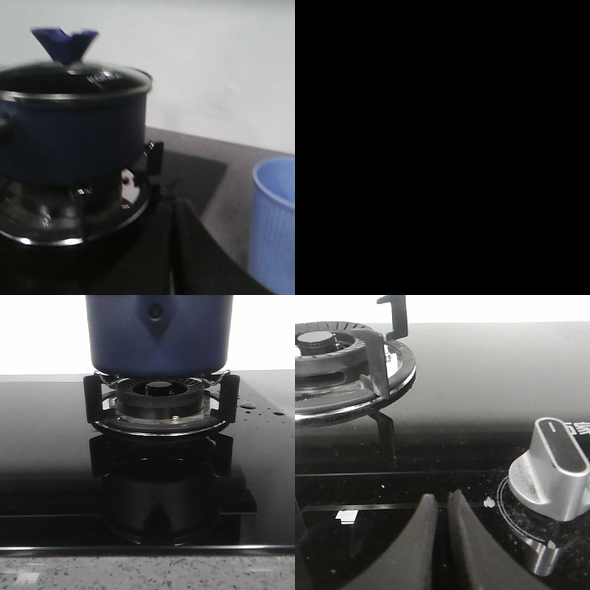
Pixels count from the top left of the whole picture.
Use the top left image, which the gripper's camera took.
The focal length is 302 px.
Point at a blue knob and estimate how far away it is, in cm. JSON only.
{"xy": [65, 42], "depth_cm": 28.1}
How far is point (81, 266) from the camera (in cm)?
26.8
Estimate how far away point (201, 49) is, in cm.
50.2
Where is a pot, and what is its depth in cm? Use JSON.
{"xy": [64, 136], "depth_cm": 25.0}
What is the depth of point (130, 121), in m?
0.284
